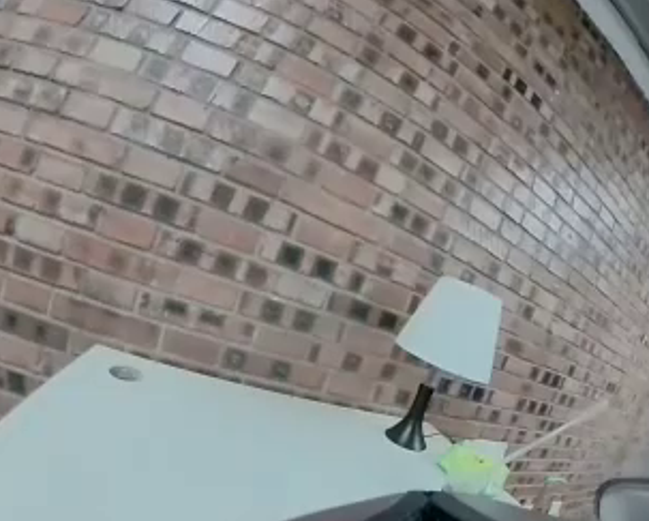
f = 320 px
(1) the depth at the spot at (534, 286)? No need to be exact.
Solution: Maybe 85 centimetres.
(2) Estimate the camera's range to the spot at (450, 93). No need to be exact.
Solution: That's 77 centimetres.
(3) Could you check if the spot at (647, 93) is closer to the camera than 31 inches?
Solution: No.
